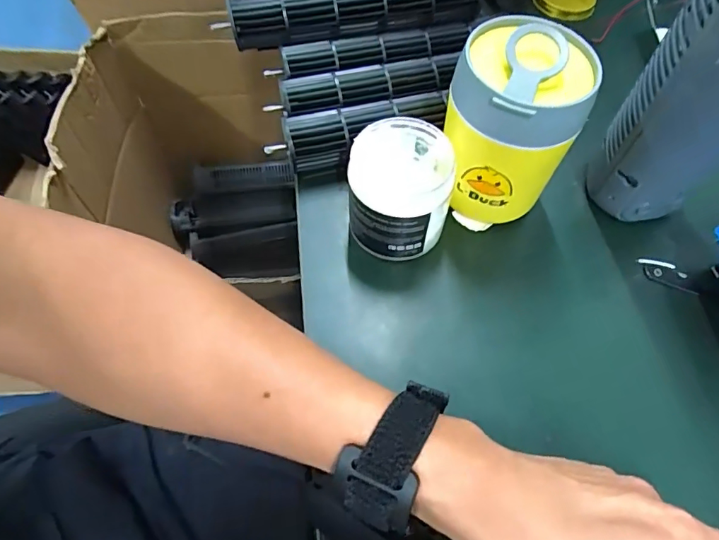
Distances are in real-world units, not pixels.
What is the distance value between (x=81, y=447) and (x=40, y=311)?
0.686ft

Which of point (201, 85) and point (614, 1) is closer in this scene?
point (614, 1)

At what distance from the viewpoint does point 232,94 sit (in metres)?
1.005

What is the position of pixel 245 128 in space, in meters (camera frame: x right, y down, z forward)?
(-0.256, -0.320, 1.091)

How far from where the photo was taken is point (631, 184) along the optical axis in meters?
0.355

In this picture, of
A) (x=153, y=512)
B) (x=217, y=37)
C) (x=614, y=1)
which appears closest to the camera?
(x=153, y=512)

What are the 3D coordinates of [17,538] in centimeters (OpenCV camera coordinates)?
(-22.8, 17.9, 35.3)

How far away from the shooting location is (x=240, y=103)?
3.370 ft

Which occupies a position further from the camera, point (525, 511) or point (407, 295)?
point (407, 295)

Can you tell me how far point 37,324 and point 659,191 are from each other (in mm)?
405

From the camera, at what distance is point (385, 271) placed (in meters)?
0.369

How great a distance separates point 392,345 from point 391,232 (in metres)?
0.083

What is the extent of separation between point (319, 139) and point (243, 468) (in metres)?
0.286

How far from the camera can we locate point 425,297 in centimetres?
37.0

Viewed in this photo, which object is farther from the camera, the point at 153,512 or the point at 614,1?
the point at 614,1

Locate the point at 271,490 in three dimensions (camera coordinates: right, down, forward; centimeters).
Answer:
(-7.3, 18.6, 42.5)

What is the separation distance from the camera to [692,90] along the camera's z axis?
0.281m

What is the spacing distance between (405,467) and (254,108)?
97.4 cm

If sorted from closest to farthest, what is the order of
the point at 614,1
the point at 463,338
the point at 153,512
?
1. the point at 463,338
2. the point at 153,512
3. the point at 614,1

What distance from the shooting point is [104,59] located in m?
0.895

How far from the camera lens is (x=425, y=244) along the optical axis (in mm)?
353

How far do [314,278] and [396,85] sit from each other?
18.9 cm

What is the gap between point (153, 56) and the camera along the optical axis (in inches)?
36.02
